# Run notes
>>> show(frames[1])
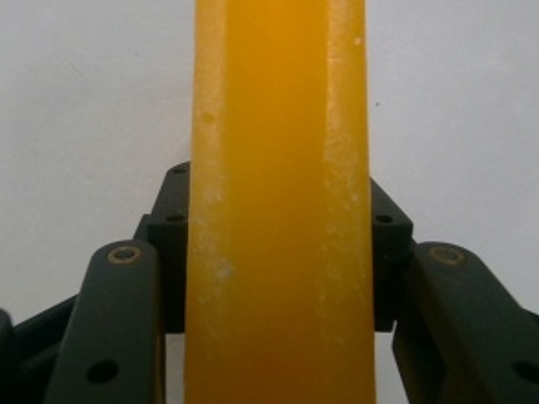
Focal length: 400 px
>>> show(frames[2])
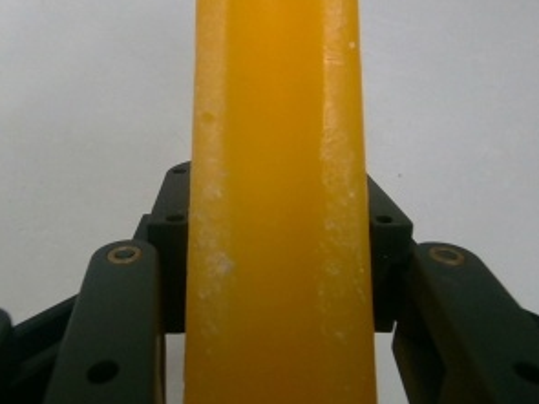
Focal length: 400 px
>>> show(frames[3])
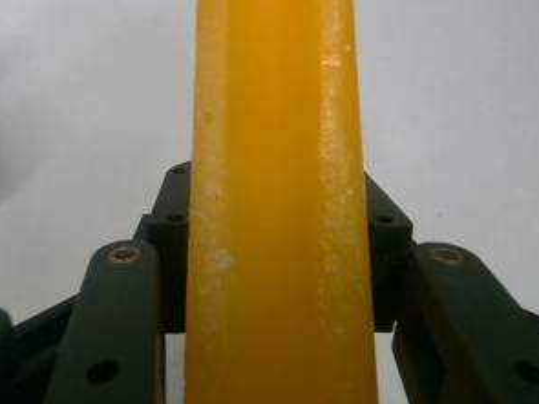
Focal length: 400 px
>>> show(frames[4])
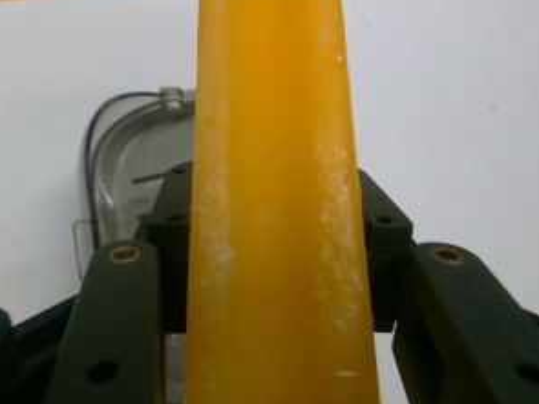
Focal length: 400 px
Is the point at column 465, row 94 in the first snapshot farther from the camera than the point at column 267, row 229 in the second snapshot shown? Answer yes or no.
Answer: yes
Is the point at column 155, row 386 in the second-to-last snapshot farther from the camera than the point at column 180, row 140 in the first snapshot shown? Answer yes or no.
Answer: no
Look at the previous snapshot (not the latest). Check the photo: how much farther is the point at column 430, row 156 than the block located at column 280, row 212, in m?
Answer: 0.145 metres
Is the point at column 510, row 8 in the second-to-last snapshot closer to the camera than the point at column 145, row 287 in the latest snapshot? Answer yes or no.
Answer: no
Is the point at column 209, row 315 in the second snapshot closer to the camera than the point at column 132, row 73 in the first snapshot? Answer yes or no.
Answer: yes
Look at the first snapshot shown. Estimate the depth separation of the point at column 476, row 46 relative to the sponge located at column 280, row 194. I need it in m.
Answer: 0.087 metres
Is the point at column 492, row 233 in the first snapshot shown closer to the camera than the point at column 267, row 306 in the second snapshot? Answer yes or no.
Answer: no
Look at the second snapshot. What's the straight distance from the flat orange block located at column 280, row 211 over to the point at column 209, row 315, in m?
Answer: 0.023 metres
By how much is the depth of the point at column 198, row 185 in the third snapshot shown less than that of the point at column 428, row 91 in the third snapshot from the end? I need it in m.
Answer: 0.136 metres
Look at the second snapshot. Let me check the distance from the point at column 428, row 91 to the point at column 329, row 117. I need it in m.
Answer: 0.156 metres
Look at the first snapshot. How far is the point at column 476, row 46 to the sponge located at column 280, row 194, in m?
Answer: 0.131 metres
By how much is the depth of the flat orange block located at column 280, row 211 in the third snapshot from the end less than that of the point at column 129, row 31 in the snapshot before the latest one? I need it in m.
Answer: 0.126 metres
